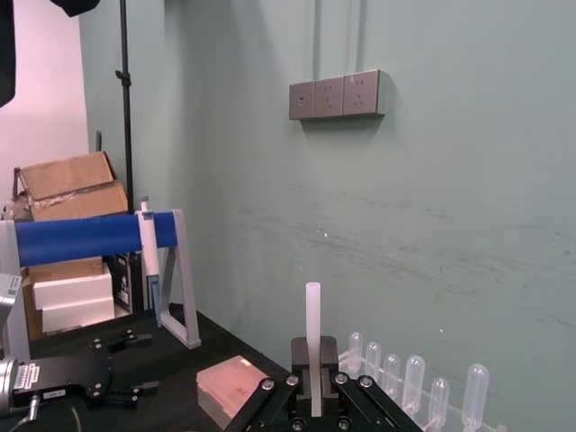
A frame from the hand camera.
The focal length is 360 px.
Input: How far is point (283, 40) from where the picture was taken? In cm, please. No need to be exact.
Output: 95
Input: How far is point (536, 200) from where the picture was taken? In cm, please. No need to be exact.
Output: 57
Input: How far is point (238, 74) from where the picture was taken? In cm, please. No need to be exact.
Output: 110
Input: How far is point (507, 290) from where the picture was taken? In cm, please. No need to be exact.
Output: 62
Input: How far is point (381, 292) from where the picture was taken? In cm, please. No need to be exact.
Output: 81
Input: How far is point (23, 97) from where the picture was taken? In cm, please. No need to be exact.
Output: 215
